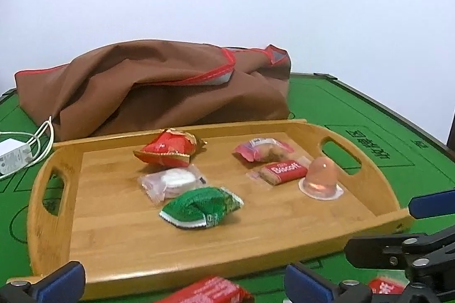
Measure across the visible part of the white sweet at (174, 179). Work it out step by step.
Real span ≈ 6.0 cm
Opposite edges: (145, 192), (198, 170)
Span in pixels = √((198 − 145)² + (192 − 170)²) = 57 px
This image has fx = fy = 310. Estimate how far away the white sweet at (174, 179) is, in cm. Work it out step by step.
Depth = focal length × real span ÷ span in pixels = 310 × 6.0 ÷ 57 = 32.6 cm
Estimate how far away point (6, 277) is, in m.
0.230
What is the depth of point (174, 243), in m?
0.255
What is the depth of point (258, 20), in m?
0.778
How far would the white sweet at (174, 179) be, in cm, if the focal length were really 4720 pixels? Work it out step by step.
Depth = focal length × real span ÷ span in pixels = 4720 × 6.0 ÷ 57 = 496.8 cm
